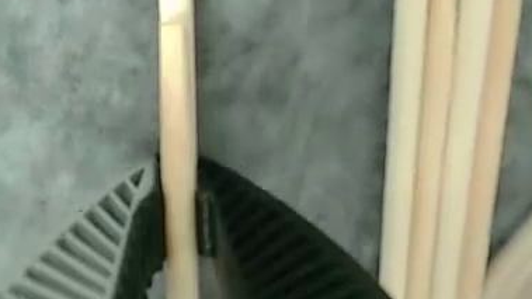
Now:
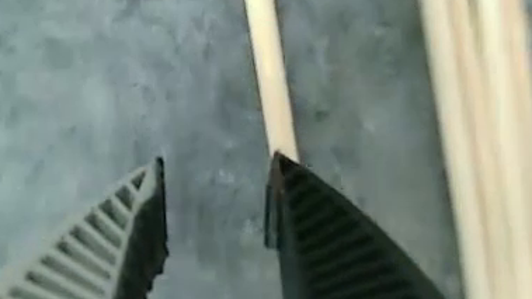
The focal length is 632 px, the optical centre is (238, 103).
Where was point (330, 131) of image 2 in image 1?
[259, 68]
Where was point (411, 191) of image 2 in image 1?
[344, 148]
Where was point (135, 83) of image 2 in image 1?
out of view
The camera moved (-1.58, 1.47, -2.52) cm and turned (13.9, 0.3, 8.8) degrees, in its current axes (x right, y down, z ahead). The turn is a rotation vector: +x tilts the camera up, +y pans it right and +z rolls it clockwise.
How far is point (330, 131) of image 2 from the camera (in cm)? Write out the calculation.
Same point in image 1: (259, 68)
Lens distortion: small
With the camera's turn undone = (259, 68) rotated by (-13.9, -0.3, -8.8) degrees = (262, 220)
Disparity in y = 220 − 131 = 89 px
Pixels from centre = 220 − 103 = 117 px
Depth = (focal length × move down − pixels from centre × move ahead) / disparity = (632 × 1.47 − 117 × (-2.52)) / 89 = (929.04 − (-294.84)) / 89 = 1223.88 / 89 = 13.8 cm
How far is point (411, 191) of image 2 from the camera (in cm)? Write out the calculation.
Same point in image 1: (344, 148)
Lens distortion: small
With the camera's turn undone = (344, 148) rotated by (-13.9, -0.3, -8.8) degrees = (363, 290)
Disparity in y = 290 − 191 = 99 px
Pixels from centre = 290 − 103 = 187 px
Depth = (focal length × move down − pixels from centre × move ahead) / disparity = (632 × 1.47 − 187 × (-2.52)) / 99 = (929.04 − (-471.24)) / 99 = 1400.28 / 99 = 14.1 cm
